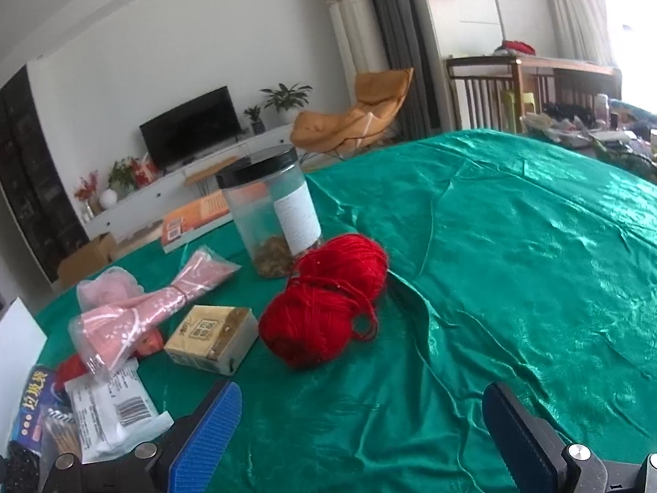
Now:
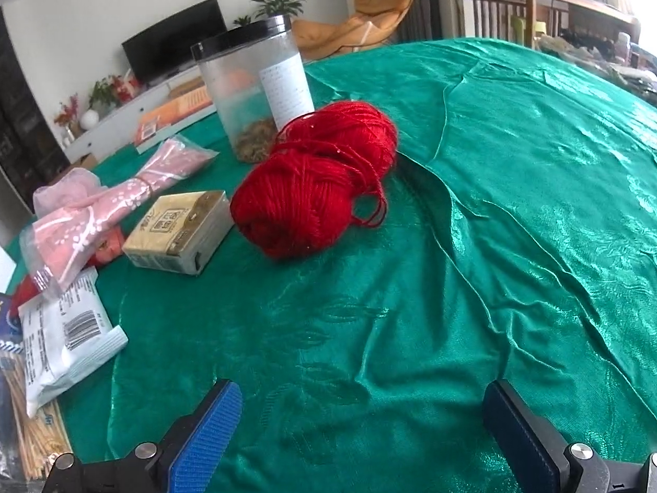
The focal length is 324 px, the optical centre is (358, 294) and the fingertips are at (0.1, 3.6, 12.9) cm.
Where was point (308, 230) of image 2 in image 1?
[318, 347]
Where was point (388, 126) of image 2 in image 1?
[378, 255]
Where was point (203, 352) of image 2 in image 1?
[239, 435]
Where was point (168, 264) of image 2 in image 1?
[205, 365]
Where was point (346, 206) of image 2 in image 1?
[346, 326]
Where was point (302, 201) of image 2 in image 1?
[313, 326]
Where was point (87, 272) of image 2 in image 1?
[130, 363]
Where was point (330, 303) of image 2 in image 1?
[337, 401]
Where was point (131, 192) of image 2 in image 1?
[170, 299]
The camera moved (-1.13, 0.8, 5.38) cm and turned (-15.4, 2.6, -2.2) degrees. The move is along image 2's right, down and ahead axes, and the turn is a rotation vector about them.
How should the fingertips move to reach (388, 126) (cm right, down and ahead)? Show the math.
Match in image 1: (378, 255)
Lens distortion: too large to triangulate
Estimated depth ≈ 17.7 cm
Right of the camera ≈ 1.8 cm
Down from the camera ≈ -10.2 cm
Offset = (right, down, depth) - fingertips = (1.8, -10.2, 17.7) - (0.1, 3.6, 12.9) = (1.7, -13.8, 4.8) cm
Would the fingertips close on that exact spot? no
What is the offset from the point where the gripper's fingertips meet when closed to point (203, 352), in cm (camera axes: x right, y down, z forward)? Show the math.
Match in image 1: (239, 435)
Lens distortion: too large to triangulate
Estimated depth ≈ 14.9 cm
Right of the camera ≈ -7.9 cm
Down from the camera ≈ 2.9 cm
Offset = (right, down, depth) - fingertips = (-7.9, 2.9, 14.9) - (0.1, 3.6, 12.9) = (-8.0, -0.7, 2.0) cm
Would the fingertips close on that exact spot? no
